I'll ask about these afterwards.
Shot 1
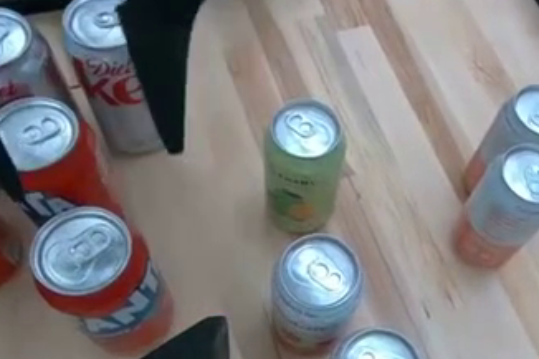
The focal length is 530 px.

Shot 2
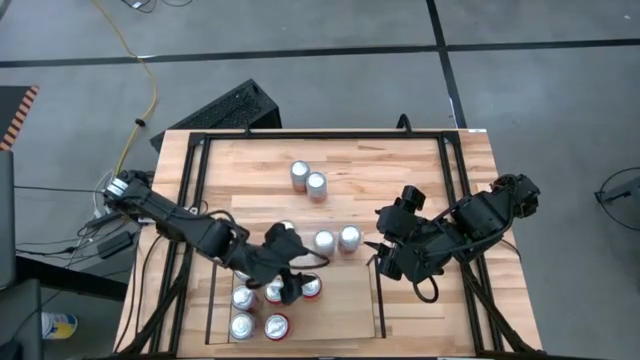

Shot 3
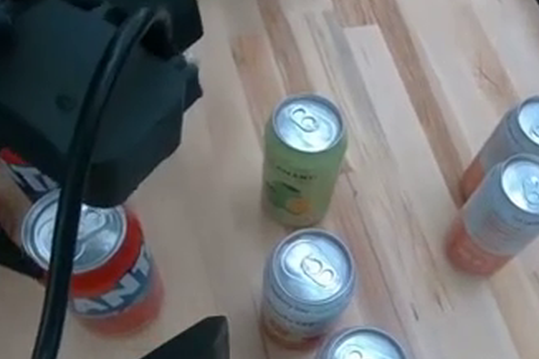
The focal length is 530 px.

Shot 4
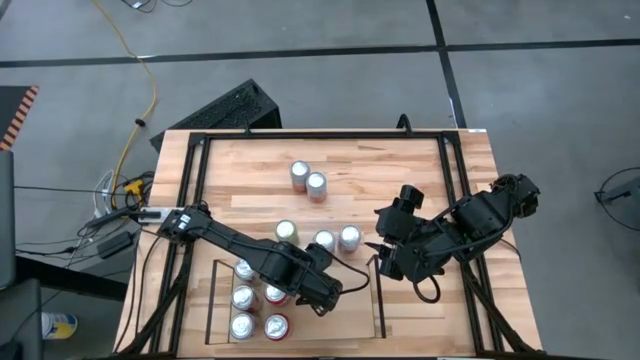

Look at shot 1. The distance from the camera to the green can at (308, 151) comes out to forty-one centimetres.
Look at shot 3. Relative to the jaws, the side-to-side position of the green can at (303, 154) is four centimetres to the left.
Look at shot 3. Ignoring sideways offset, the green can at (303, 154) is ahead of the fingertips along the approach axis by thirty-one centimetres.
